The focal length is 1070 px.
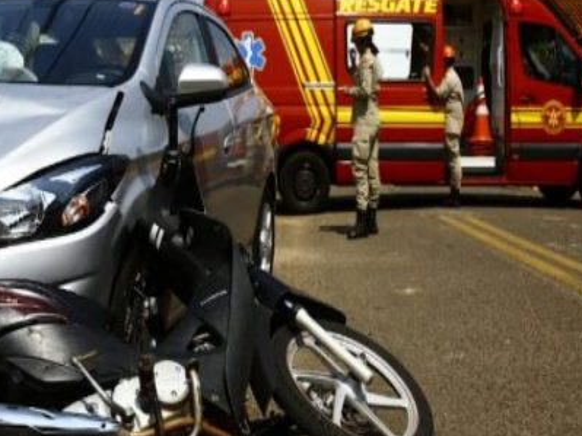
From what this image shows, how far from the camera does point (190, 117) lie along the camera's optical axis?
4710mm

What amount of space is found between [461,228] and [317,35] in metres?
2.97

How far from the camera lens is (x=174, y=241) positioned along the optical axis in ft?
12.3

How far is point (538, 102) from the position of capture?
13.0 meters

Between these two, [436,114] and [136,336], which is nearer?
[136,336]

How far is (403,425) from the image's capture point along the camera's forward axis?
148 inches

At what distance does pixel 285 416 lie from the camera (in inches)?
144

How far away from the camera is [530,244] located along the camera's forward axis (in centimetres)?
969

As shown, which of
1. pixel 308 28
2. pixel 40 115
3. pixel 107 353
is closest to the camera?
pixel 107 353

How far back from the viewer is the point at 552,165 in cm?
1312

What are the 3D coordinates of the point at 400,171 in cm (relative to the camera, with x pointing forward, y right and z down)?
(1264, 128, -55)

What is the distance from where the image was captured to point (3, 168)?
3.27 meters

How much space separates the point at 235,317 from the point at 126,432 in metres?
0.63

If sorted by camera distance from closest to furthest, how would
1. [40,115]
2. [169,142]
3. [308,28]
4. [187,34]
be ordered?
[40,115], [169,142], [187,34], [308,28]

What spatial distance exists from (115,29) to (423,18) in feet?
27.4

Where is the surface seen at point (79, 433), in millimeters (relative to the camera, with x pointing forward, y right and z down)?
(2799, -559, 571)

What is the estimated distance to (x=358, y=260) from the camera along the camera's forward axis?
28.5 ft

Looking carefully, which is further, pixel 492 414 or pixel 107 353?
pixel 492 414

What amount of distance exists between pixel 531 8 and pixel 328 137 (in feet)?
9.60

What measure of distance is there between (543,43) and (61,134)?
10358 millimetres

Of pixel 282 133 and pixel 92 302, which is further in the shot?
pixel 282 133

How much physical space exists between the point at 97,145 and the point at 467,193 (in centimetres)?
1290

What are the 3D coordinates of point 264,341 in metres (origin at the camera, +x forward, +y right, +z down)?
(3.57, -0.09, 0.41)
